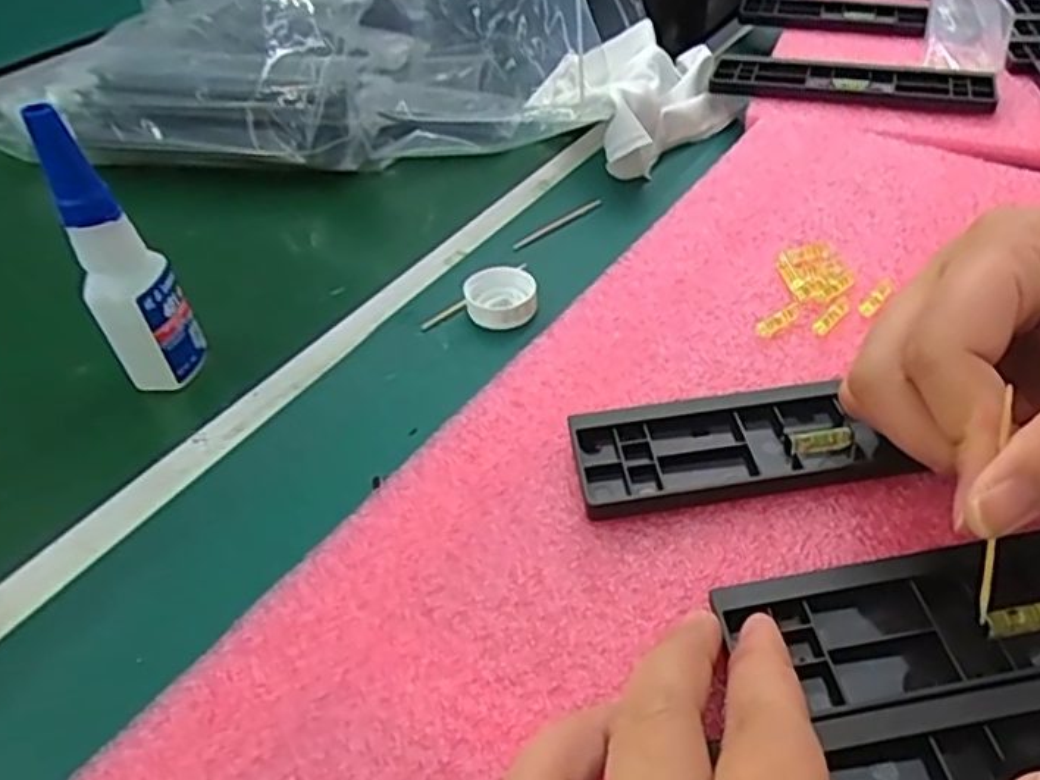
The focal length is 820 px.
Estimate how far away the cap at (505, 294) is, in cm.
35.9
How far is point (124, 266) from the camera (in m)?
0.304
